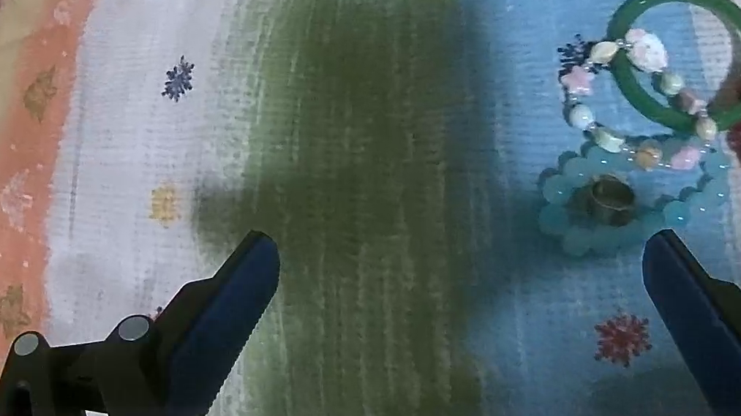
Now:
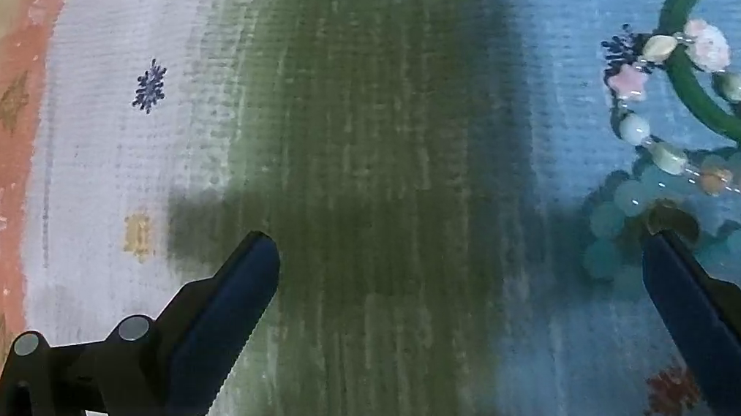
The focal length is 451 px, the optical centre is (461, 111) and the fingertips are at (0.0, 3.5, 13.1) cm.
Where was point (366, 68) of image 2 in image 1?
[364, 67]
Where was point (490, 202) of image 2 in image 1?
[462, 174]
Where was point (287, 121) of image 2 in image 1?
[298, 109]
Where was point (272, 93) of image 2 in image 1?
[286, 86]
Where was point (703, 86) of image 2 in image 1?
[641, 83]
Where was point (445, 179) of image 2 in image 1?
[426, 155]
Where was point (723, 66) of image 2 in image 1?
[660, 67]
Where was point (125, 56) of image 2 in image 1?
[154, 54]
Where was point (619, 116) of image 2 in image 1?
[569, 107]
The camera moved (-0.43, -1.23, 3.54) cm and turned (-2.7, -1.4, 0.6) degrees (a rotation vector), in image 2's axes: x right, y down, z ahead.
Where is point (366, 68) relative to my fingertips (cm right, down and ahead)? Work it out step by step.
Match in image 1: (364, 67)
Lens distortion: small
With the camera's turn undone = (364, 67) rotated by (2.7, 1.4, -0.6) degrees = (374, 47)
Shift in y = 47 - 68 = -21 px
Pixels from centre = 47 - 111 = -64 px
Depth = (focal length * move down - pixels from centre * move ahead) / shift = (451 * (-1.23) - (-64) * 3.54) / (-21) = (-554.73 - (-226.56)) / (-21) = -328.17 / (-21) = 15.6 cm
Right of the camera = (x - centre x) * depth / focal length = (366 - 461) * 15.6 / 451 = -3.3 cm
Down from the camera = (y - centre y) * depth / focal length = (68 - 111) * 15.6 / 451 = -1.5 cm
Offset = (right, down, depth) - fingertips = (-3.3, -1.5, 15.6) - (0.0, 3.5, 13.1) = (-3.3, -5.0, 2.5) cm
Would closing now pinch that exact spot? no
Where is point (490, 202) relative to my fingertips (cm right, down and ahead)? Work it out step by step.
Match in image 1: (462, 174)
Lens distortion: small
With the camera's turn undone = (462, 174) rotated by (2.7, 1.4, -0.6) degrees = (474, 152)
Shift in y = 152 - 202 = -50 px
Pixels from centre = 152 - 111 = 41 px
Depth = (focal length * move down - pixels from centre * move ahead) / shift = (451 * (-1.23) - 41 * 3.54) / (-50) = (-554.73 - 145.14) / (-50) = -699.87 / (-50) = 14.0 cm
Right of the camera = (x - centre x) * depth / focal length = (490 - 461) * 14.0 / 451 = 0.9 cm
Down from the camera = (y - centre y) * depth / focal length = (202 - 111) * 14.0 / 451 = 2.8 cm
Offset = (right, down, depth) - fingertips = (0.9, 2.8, 14.0) - (0.0, 3.5, 13.1) = (0.9, -0.7, 0.9) cm
Would closing now pinch that exact spot? maybe
